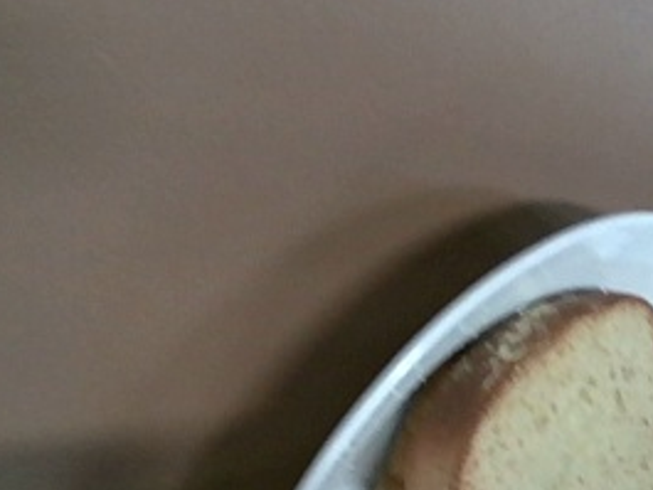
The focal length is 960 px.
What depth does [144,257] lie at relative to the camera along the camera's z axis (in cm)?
19.1

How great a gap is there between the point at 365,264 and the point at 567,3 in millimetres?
85

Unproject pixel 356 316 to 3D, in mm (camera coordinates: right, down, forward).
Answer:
(8, 18, 238)

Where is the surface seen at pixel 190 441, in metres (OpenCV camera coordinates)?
(-0.030, 0.045, 0.218)

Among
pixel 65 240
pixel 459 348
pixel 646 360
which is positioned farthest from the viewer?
pixel 646 360

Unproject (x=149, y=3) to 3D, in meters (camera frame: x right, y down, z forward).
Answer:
(-0.030, -0.041, 0.172)

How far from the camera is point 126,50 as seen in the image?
0.173m

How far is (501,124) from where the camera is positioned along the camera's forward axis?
247 mm

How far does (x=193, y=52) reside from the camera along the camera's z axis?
18.1 cm

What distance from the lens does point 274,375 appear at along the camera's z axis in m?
0.228

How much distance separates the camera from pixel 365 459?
25.0cm

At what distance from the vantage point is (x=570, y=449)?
249mm

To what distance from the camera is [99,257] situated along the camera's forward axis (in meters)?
0.184

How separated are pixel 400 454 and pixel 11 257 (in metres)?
0.122

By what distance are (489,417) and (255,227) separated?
0.238 ft

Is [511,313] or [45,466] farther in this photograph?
[511,313]

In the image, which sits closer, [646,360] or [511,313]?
[511,313]

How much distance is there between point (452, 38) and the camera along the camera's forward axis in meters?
0.223

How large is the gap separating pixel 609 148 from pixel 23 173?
17.9 cm

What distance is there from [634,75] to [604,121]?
0.054 ft

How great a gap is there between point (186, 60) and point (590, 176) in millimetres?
146

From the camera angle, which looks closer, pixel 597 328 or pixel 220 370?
pixel 220 370

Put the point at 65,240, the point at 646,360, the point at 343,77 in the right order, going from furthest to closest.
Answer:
the point at 646,360
the point at 343,77
the point at 65,240
